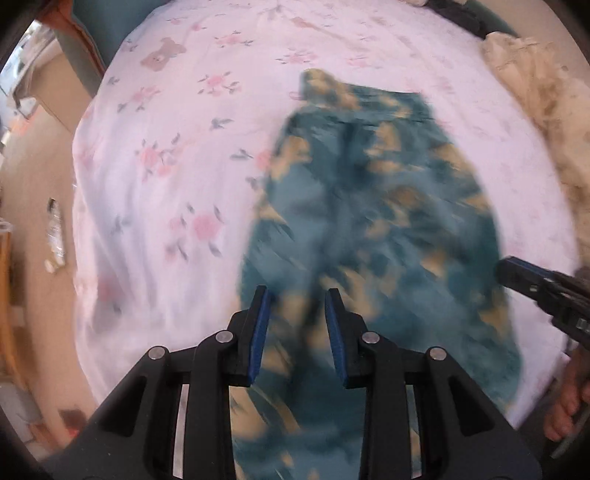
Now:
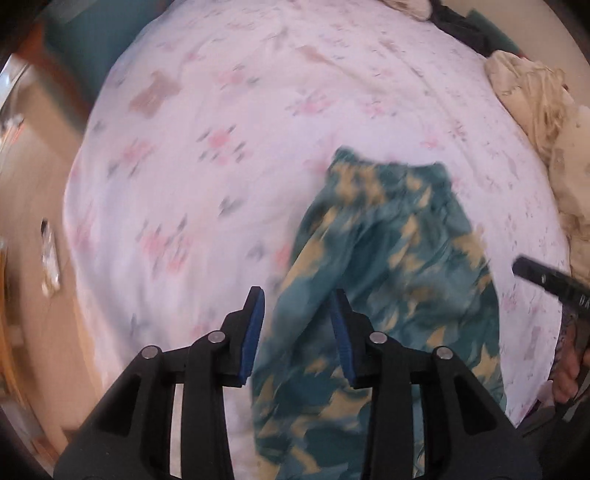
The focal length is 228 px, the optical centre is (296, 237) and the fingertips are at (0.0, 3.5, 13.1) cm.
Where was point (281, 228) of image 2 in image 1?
[264, 136]
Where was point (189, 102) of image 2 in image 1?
[192, 58]
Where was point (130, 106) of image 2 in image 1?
[140, 64]
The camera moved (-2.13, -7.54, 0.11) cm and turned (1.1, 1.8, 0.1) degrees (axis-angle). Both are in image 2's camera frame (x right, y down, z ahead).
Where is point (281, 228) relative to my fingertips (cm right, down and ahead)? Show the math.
Same point in image 1: (264, 136)
Lens distortion: too large to triangulate
Depth ≈ 18.3 cm
Right of the camera = (x − centre x) × depth / focal length = (281 − 296) × 18.3 / 228 = -1.2 cm
Down from the camera = (y − centre y) × depth / focal length = (228 − 237) × 18.3 / 228 = -0.7 cm
From the fingertips = (right, down, depth) − fingertips = (-1.2, -0.7, 18.3) − (0.0, 3.5, 13.1) = (-1.2, -4.2, 5.2) cm
Would the fingertips close on that exact spot? no
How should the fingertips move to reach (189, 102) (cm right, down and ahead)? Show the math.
Same point in image 1: (192, 58)
Lens distortion: too large to triangulate
Depth ≈ 19.6 cm
Right of the camera ≈ -11.6 cm
Down from the camera ≈ -14.7 cm
From the fingertips = (right, down, depth) − fingertips = (-11.6, -14.7, 19.6) − (0.0, 3.5, 13.1) = (-11.6, -18.2, 6.5) cm
Would the fingertips close on that exact spot? no
